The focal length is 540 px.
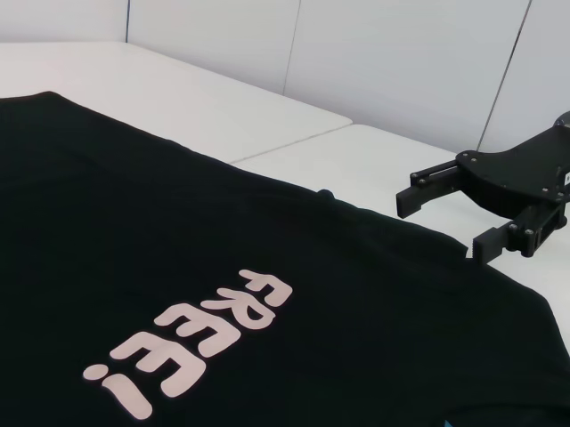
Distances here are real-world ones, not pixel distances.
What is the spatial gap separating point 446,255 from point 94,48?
85.2cm

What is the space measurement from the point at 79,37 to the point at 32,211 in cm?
76.1

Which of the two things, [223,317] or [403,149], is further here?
[403,149]

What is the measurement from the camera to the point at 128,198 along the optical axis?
0.513m

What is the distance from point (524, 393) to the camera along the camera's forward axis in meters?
0.358

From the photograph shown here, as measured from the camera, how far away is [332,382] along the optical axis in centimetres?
33.7

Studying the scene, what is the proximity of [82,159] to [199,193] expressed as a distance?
0.428 ft

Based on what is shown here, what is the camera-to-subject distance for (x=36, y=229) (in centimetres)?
43.3

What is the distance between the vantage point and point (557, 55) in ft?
2.725

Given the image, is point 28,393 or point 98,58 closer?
point 28,393

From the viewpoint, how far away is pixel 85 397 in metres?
0.288

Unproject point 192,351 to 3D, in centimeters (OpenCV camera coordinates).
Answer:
(-5.3, 8.4, 33.8)

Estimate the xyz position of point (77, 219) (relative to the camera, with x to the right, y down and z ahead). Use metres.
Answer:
(-0.170, 0.002, 0.461)

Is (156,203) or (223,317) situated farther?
(156,203)

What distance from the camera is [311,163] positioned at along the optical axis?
2.369 ft

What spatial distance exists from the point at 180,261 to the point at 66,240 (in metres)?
0.090

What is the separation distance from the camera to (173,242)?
458mm

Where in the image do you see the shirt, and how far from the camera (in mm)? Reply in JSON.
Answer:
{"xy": [178, 221], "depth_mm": 492}
